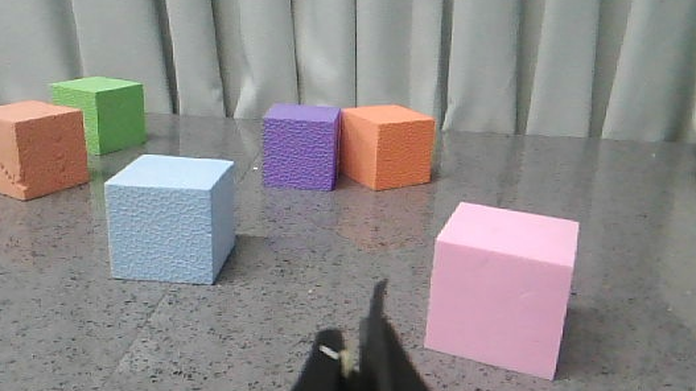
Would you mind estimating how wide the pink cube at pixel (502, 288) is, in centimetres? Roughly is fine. Maybe 6 cm.
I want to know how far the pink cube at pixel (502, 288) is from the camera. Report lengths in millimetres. It's about 300 mm away.
